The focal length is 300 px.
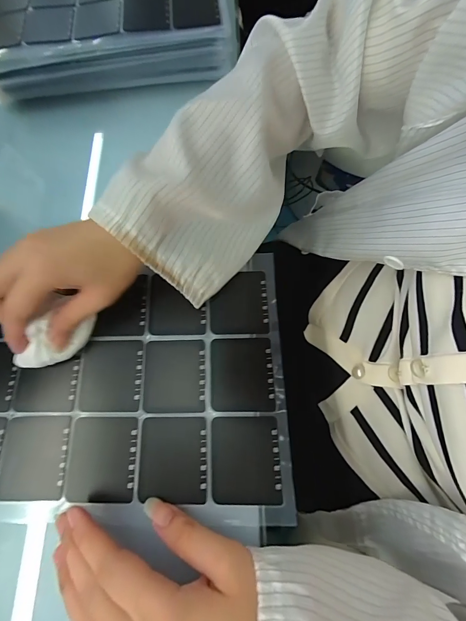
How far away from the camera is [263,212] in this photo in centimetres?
26.3

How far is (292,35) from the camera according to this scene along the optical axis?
0.210 m

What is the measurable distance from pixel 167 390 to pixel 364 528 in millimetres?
271

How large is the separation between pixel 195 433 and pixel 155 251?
140 millimetres

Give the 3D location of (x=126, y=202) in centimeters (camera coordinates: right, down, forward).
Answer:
(-7.4, -7.5, 19.7)

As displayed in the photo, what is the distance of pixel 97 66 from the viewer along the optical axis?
29.0 cm

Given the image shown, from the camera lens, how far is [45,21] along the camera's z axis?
28.0 centimetres

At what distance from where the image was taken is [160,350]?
0.253 m

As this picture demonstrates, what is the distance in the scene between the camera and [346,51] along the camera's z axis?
0.695 feet

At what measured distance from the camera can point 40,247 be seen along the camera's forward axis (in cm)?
18.1

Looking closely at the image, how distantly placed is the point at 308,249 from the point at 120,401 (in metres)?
0.292

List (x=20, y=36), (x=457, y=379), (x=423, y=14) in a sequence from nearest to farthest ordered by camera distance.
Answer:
(x=423, y=14)
(x=457, y=379)
(x=20, y=36)

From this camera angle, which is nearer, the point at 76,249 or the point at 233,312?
the point at 76,249

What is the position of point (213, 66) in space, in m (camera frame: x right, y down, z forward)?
(-0.022, -0.271, 0.308)

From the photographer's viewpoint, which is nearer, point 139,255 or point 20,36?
point 139,255

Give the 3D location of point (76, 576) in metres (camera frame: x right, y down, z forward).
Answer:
(-0.094, 0.156, 0.191)

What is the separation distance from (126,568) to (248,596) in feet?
0.229

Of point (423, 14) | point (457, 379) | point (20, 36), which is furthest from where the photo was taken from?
point (20, 36)

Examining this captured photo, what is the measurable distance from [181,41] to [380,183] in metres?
0.247

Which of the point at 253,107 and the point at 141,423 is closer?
the point at 253,107

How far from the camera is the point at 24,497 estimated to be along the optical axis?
22.4 cm

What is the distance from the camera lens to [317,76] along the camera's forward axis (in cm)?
22.2

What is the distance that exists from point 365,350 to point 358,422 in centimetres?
7.2
